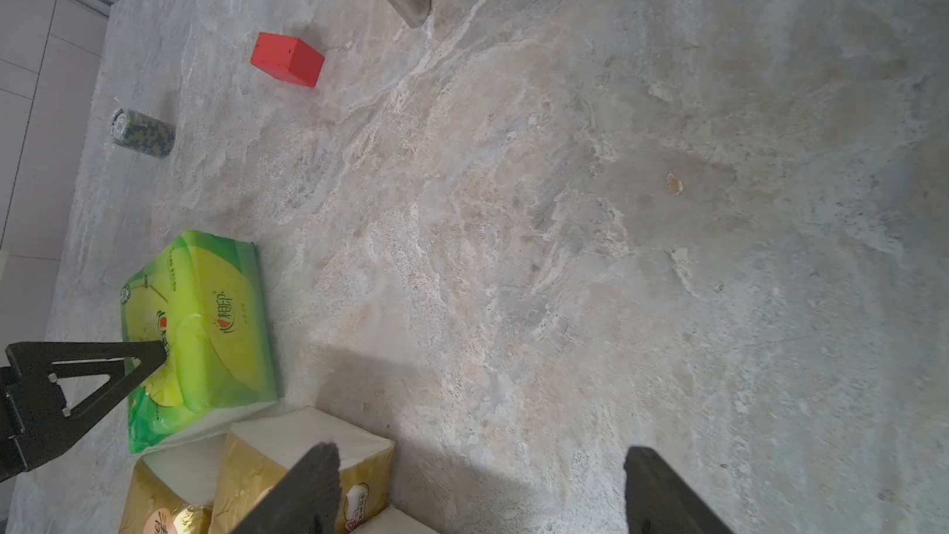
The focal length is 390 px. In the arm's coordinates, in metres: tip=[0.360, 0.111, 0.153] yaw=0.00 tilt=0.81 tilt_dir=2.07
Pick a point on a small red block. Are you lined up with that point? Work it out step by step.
Small red block: at (283, 57)
Where the gripper would land if lowered vertically: (595, 390)
Gap right in the image ~ -0.245 m
Gap up in the image ~ 0.246 m
Image right, in the arm's axes = (cos(yaw), sin(yaw)) = (cos(0.00), sin(0.00)) = (1.000, 0.000)
Image up, in the arm's axes = (-sin(yaw), cos(yaw)) = (0.000, 1.000)
Move = gap right * image right + gap up * image up = -0.245 * (1.000, 0.000) + 0.246 * (0.000, 1.000) = (-0.245, 0.246) m
Goal = tip + move = (0.360, 0.111) + (-0.245, 0.246) = (0.115, 0.357) m
Length of the move = sqrt((-0.245)**2 + 0.246**2) = 0.347 m
Lined up (within 0.02 m)? 0.347 >= 0.02, so no
